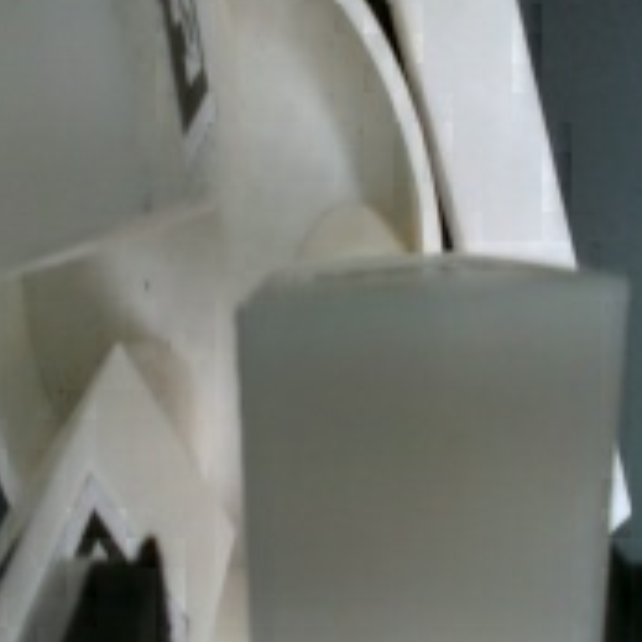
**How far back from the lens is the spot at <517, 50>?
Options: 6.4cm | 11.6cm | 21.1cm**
11.6cm

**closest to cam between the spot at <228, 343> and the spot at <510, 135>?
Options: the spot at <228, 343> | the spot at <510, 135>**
the spot at <510, 135>

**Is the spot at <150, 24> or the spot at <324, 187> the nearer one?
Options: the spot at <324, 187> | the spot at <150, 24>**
the spot at <150, 24>

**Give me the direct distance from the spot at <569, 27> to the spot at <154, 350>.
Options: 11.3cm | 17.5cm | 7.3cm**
11.3cm

